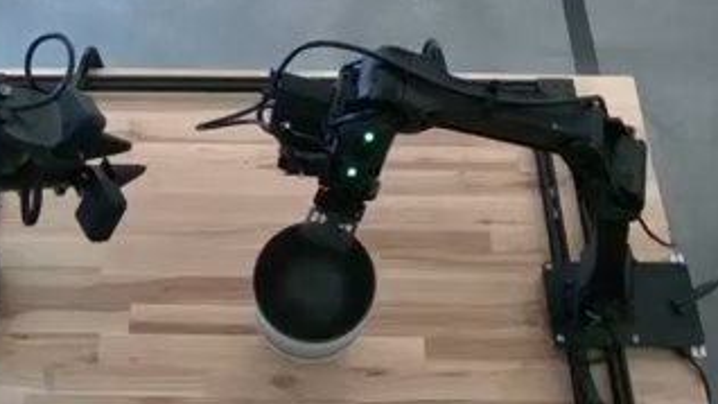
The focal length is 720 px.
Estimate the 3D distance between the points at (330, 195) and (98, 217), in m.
0.260
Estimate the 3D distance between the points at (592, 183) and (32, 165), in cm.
54.2
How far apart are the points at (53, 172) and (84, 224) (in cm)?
6.2
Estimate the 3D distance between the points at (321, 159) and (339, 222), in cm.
7.2
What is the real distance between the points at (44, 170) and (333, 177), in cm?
30.7
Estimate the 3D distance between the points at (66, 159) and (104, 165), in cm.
4.9
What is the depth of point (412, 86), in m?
0.660
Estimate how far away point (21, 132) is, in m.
0.626
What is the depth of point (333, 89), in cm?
72.0
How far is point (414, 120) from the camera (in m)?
0.672
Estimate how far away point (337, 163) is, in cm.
77.6
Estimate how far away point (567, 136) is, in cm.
65.4
